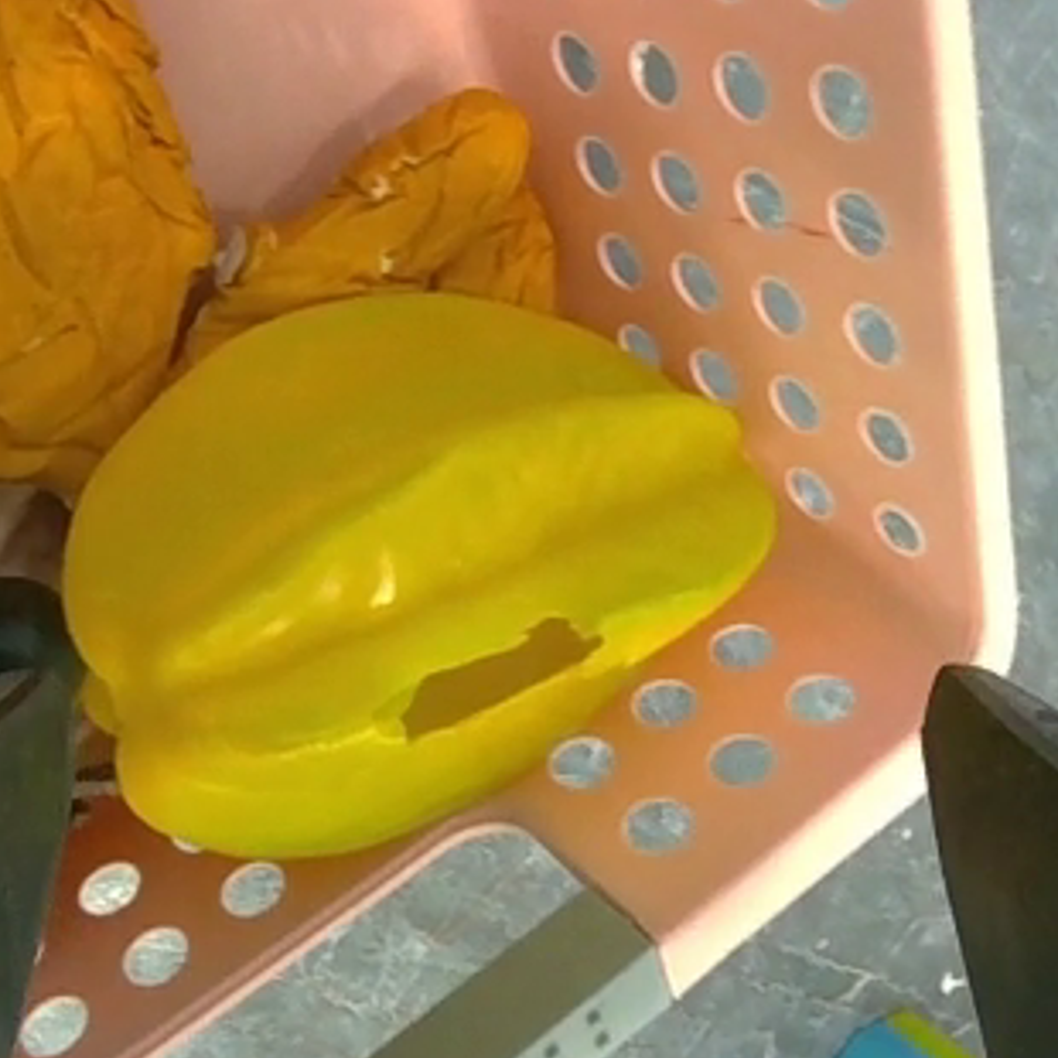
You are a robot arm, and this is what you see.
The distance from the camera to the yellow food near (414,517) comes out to 15.0 centimeters.
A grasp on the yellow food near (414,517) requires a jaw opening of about 7.5 centimeters.
